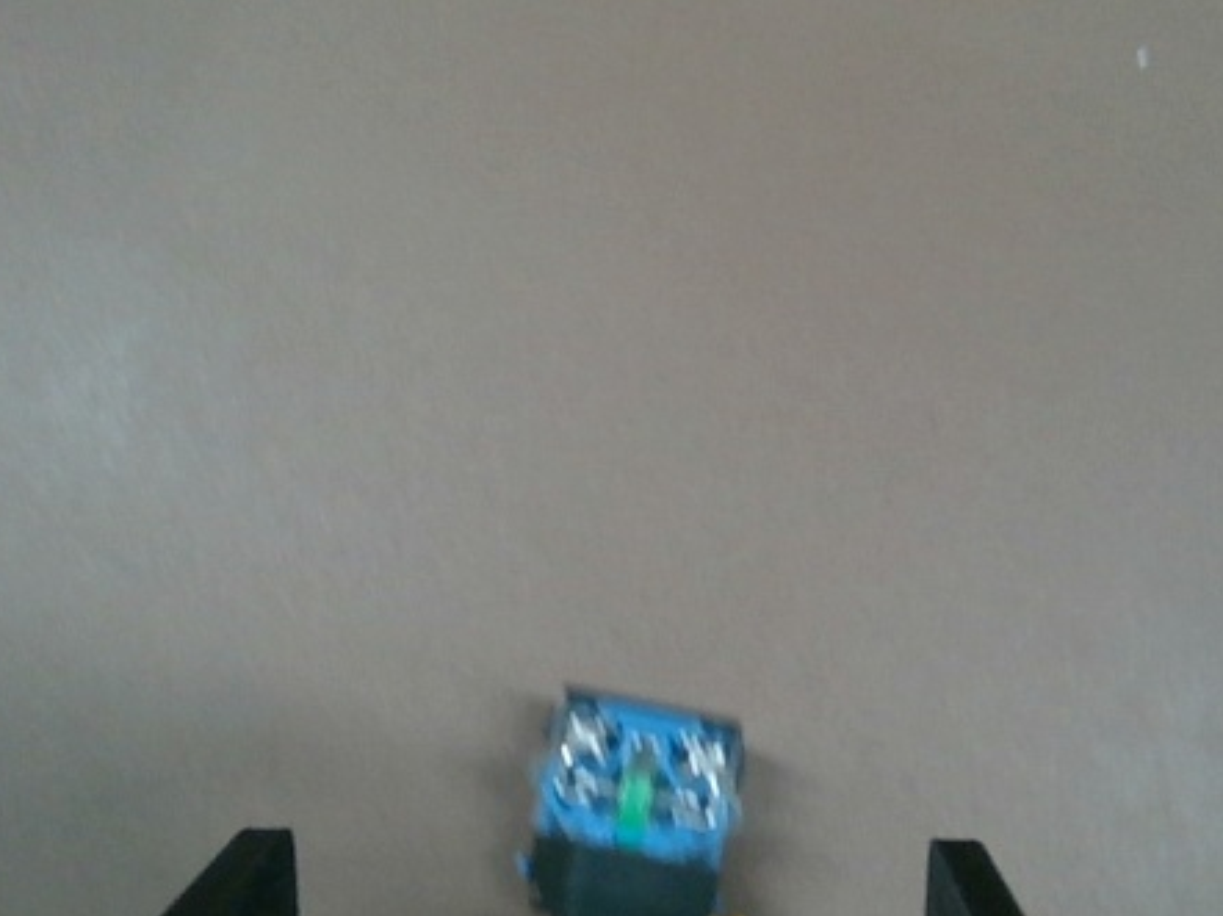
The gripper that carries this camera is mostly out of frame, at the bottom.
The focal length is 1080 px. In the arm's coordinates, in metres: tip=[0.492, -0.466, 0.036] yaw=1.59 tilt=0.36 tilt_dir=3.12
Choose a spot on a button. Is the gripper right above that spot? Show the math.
Button: at (626, 889)
Spot straight below the gripper: (617, 895)
Error right in the image ~ 0.002 m
Error up in the image ~ 0.001 m
Image right, in the arm's axes = (cos(yaw), sin(yaw)) = (cos(1.59), sin(1.59)) = (-0.019, 1.000)
Image up, in the arm's axes = (-sin(yaw), cos(yaw)) = (-1.000, -0.019)
Move = error right * image right + error up * image up = 0.002 * (-0.019, 1.000) + 0.001 * (-1.000, -0.019) = (-0.001, 0.002) m
Goal = tip + move = (0.492, -0.466) + (-0.001, 0.002) = (0.491, -0.464) m
Distance to move = sqrt((-0.001)**2 + 0.002**2) = 0.002 m
Lined up (within 0.02 m)? 0.002 < 0.02, so yes
